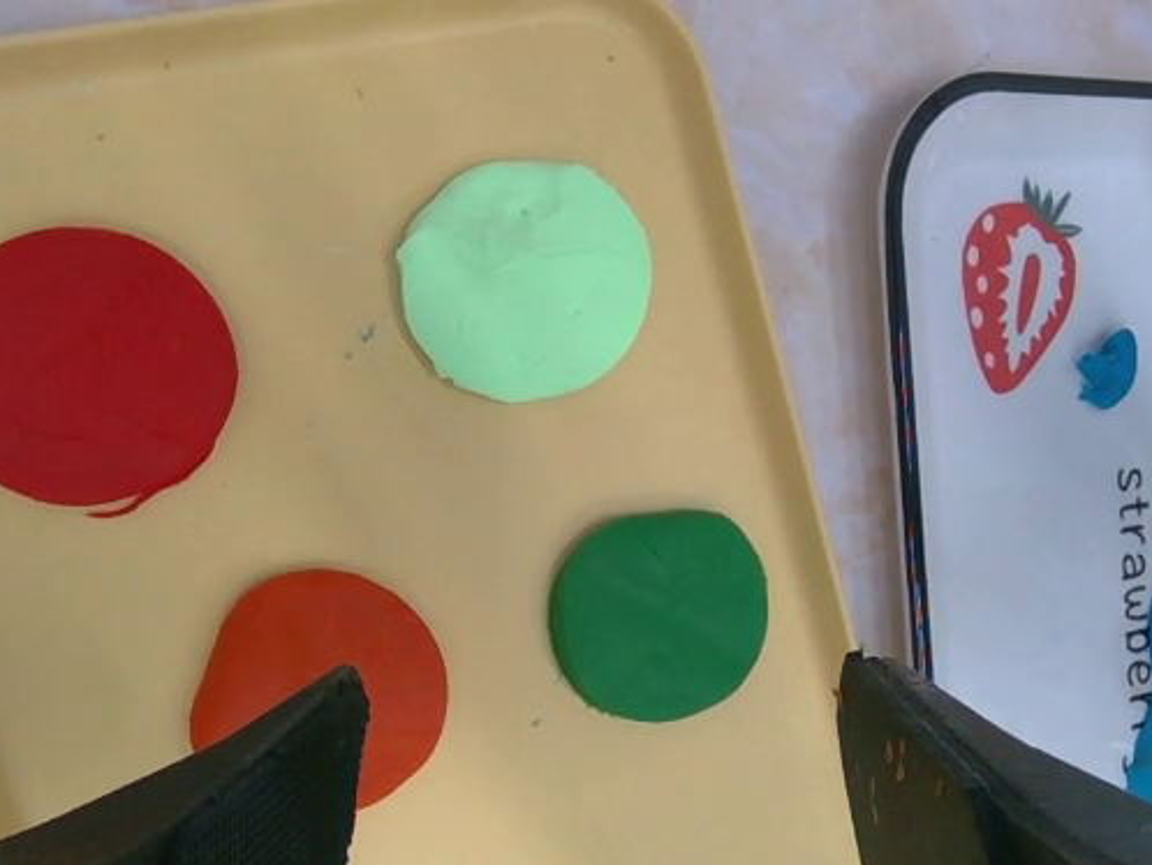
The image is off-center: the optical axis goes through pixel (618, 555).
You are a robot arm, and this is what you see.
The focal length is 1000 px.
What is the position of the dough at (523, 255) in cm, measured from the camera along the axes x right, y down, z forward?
(-2.4, -7.7, 25.8)
